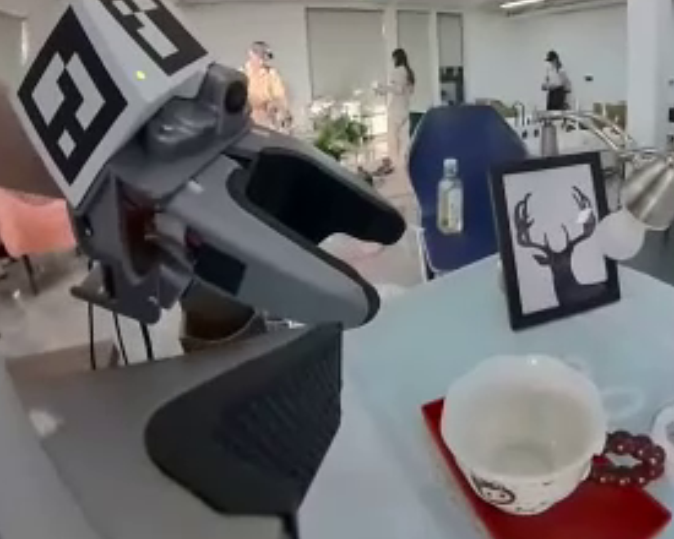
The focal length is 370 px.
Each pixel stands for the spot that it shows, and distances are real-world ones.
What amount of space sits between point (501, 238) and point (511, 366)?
182mm

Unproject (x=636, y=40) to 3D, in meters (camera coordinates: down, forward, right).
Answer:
(-1.438, 1.515, 1.833)

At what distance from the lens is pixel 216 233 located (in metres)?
0.155

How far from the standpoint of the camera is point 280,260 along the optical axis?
0.156 m

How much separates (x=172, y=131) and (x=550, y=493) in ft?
0.902

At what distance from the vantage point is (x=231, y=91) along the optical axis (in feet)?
0.610

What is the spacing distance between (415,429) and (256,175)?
265mm

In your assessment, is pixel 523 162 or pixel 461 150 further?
pixel 461 150

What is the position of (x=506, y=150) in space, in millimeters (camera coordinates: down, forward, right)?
(-379, 1088, 535)

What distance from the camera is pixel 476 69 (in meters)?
4.425

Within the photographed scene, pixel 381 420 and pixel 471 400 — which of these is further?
pixel 381 420

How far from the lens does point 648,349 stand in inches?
12.30

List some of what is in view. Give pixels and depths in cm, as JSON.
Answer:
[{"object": "cup", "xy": [520, 429], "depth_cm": 27.5}]

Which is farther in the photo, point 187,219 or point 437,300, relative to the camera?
point 437,300

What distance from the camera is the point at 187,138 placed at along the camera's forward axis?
169 millimetres

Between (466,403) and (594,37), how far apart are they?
16.697 feet

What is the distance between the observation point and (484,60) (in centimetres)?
429.4

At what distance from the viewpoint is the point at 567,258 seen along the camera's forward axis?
391 mm
